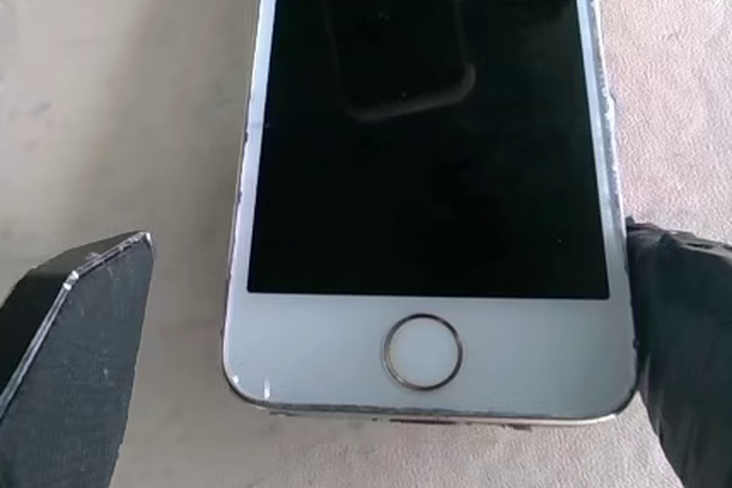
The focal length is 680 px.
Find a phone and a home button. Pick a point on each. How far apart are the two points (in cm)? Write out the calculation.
Phone: at (429, 258), depth ~ 9.9 cm
Home button: at (420, 343), depth ~ 9.4 cm
Difference across the image ~ 1.2 cm
Depth difference = 9.9 - 9.4 = 0.5 cm
Distance = sqrt(difference across the image**2 + depth difference**2) = sqrt(1.2**2 + 0.5**2) = 1.3 cm
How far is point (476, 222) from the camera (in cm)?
10.0
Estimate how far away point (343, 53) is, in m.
0.110
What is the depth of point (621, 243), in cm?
9.5
